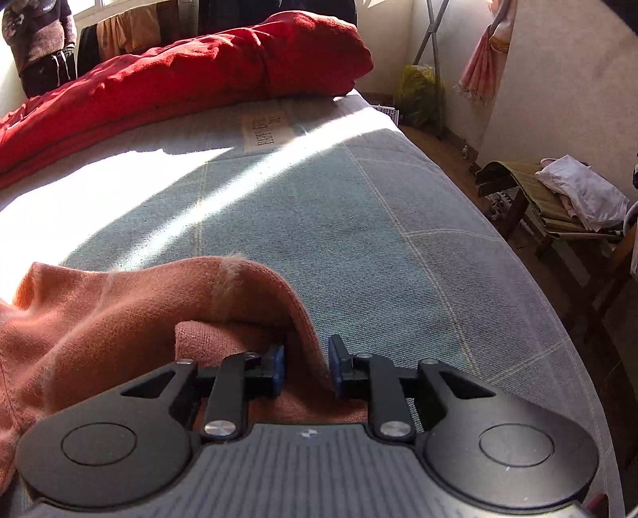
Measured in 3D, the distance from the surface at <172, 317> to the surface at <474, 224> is 322 millimetres.
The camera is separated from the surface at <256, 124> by 434 millimetres.
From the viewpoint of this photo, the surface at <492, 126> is 1135 millimetres away.
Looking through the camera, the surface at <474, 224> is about 306 millimetres away.
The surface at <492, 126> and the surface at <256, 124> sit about 1308 millimetres from each other.
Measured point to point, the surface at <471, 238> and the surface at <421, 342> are 151 millimetres apart.
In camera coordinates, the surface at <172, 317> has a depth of 125 millimetres.
